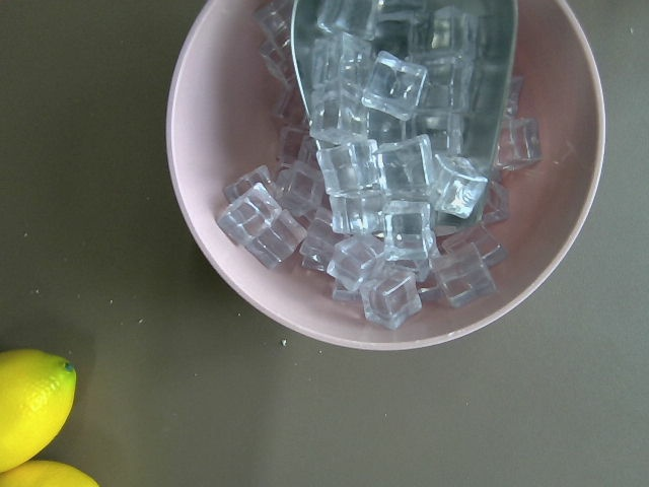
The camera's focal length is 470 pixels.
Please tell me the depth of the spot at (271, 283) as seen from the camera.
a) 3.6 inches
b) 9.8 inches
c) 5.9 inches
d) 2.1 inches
b

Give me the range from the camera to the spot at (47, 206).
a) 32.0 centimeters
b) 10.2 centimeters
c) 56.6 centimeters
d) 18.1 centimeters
a

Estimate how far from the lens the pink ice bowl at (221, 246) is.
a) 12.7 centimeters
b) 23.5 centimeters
b

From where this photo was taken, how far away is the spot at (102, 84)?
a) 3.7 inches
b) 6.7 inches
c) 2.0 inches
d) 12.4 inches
d

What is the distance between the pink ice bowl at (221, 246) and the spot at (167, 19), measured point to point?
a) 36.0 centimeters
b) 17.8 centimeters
b

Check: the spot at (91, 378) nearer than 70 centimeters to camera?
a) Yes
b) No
a

